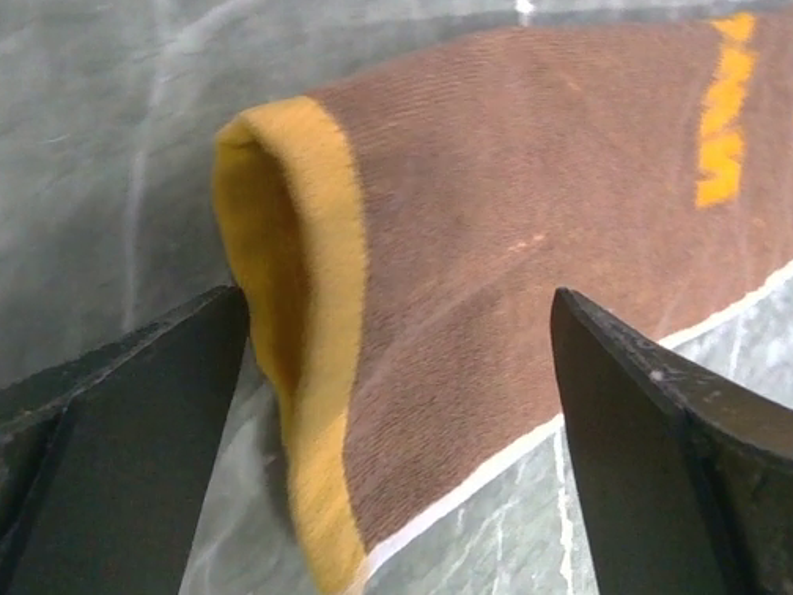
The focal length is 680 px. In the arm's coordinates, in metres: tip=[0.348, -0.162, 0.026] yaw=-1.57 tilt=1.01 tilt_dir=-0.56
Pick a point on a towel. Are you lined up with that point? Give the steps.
Towel: at (634, 162)
Where the gripper would land if it went straight down: (359, 292)
Offset right in the picture ~ 0.117 m
Offset up in the picture ~ 0.031 m
Picture right, in the arm's axes = (cos(yaw), sin(yaw)) = (cos(-1.57), sin(-1.57)) = (0.001, -1.000)
Picture up, in the arm's axes = (-sin(yaw), cos(yaw)) = (1.000, 0.001)
Move = offset right * picture right + offset up * picture up = 0.117 * (0.001, -1.000) + 0.031 * (1.000, 0.001) = (0.031, -0.117) m
Goal = tip + move = (0.348, -0.162) + (0.031, -0.117) = (0.379, -0.279) m
Distance to move = sqrt(0.031**2 + (-0.117)**2) = 0.121 m
Lined up (within 0.02 m)? 0.121 >= 0.02, so no
